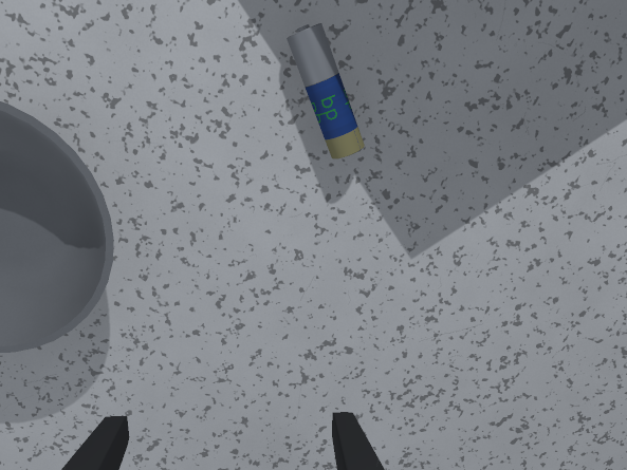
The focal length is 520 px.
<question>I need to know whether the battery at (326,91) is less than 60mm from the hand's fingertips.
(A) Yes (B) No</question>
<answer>(B)</answer>
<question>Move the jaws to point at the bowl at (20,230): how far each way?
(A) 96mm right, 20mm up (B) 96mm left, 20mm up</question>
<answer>(B)</answer>
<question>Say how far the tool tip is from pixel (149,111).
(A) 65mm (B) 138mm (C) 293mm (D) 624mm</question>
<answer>(B)</answer>
